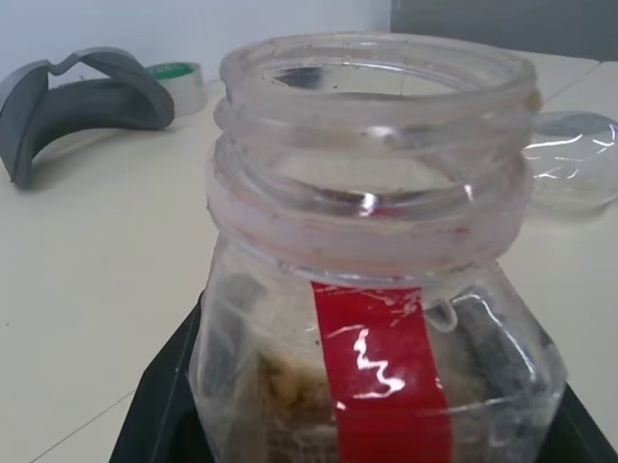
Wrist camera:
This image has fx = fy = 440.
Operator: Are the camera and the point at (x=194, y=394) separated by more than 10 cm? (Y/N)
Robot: N
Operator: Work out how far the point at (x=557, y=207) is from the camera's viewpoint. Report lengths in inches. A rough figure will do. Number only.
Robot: 12
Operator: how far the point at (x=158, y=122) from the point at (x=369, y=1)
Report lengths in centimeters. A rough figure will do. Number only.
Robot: 52
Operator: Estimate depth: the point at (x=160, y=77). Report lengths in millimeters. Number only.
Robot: 534
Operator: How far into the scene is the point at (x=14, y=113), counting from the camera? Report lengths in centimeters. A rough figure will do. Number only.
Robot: 37
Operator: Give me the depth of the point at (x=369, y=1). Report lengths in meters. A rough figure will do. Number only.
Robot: 0.81
